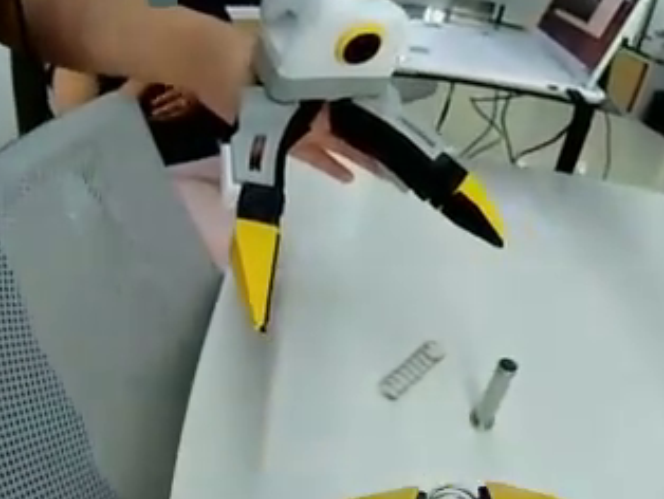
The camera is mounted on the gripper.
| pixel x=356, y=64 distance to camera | 0.233 metres |
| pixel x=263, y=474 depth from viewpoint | 0.230 metres |
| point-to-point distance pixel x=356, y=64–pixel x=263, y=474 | 0.233 metres |
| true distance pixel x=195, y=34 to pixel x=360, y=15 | 0.131 metres |
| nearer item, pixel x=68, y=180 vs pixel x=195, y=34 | pixel x=68, y=180 |
